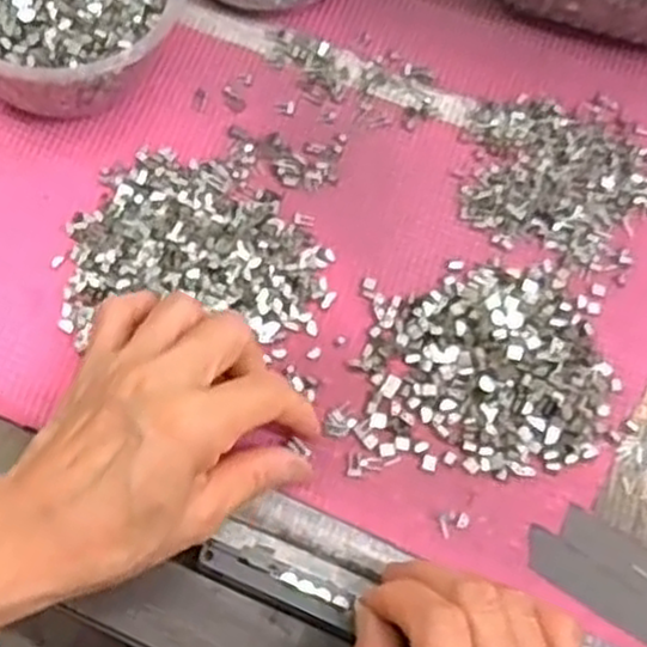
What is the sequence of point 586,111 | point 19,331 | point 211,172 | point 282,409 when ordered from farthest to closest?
point 586,111 > point 211,172 > point 19,331 > point 282,409

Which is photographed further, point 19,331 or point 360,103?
point 360,103

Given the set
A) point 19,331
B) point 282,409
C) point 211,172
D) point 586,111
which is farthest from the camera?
point 586,111

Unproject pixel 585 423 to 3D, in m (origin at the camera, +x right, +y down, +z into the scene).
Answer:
(0.112, 0.044, 0.399)

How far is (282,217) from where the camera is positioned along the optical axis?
41.2 cm

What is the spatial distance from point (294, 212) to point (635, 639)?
231 mm

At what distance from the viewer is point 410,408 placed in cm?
39.0

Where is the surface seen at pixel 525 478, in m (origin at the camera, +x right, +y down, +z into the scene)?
(0.085, 0.067, 0.389)

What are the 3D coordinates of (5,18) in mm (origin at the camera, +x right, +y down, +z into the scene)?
(-138, -133, 369)

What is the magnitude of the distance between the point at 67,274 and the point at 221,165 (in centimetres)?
9.1

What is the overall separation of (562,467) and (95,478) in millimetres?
204

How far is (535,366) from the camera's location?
0.396m

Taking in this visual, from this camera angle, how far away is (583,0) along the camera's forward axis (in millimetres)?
449

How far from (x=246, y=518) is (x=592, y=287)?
19.4 cm

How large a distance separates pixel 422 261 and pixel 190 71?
149 mm

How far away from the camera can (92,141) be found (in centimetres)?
41.2

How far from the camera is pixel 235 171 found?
1.366 feet

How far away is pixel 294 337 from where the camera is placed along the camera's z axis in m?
0.394

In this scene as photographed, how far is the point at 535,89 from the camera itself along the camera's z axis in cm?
46.6

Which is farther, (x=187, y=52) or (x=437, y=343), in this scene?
(x=187, y=52)

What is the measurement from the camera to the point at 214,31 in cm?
44.7

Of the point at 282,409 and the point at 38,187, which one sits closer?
the point at 282,409
